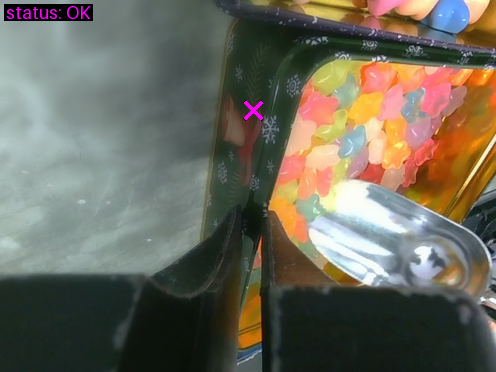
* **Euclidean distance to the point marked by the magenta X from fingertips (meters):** 0.05
